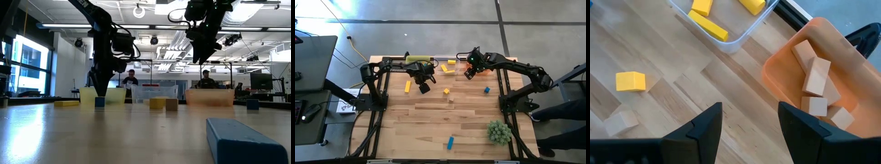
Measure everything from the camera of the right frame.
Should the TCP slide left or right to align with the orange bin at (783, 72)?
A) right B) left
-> A
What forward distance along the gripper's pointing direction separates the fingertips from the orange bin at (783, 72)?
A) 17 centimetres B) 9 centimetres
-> A
